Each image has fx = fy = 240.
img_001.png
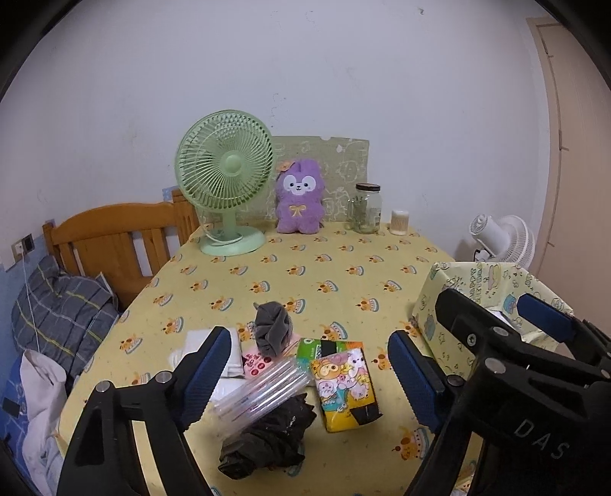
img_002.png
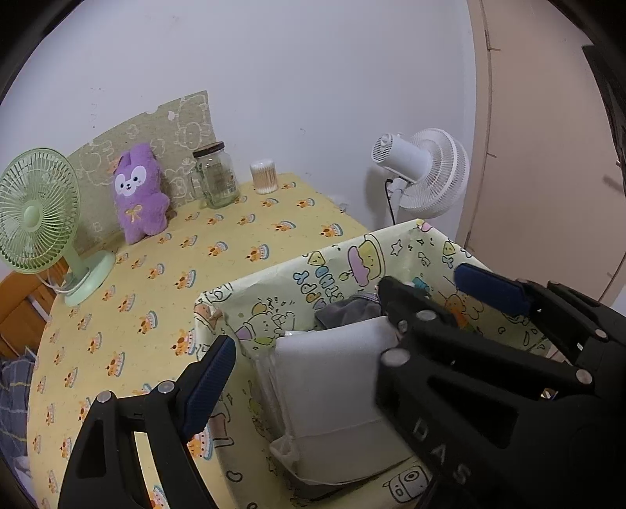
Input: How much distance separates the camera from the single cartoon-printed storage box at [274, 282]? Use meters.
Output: approx. 0.16 meters
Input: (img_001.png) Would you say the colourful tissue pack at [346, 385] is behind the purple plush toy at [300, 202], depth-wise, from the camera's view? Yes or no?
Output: no
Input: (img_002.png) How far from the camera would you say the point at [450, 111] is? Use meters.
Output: approx. 0.69 meters
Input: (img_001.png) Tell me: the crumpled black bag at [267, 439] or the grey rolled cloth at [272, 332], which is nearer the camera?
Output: the crumpled black bag
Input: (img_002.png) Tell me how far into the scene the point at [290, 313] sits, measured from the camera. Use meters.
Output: approx. 0.18 meters
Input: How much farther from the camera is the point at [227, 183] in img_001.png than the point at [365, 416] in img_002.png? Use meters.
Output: 0.31 meters
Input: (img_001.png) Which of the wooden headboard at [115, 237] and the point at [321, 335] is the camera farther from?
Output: the wooden headboard at [115, 237]
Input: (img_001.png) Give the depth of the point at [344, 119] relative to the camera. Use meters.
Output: approx. 0.61 meters
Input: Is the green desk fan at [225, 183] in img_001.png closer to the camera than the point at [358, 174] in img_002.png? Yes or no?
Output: yes
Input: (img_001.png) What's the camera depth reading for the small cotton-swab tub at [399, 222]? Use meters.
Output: approx. 0.65 meters
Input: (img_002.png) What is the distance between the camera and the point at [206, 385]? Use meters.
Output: approx. 0.08 meters
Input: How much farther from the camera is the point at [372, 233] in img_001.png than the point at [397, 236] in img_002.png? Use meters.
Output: 0.47 meters
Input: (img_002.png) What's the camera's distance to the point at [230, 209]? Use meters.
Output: approx. 0.47 meters
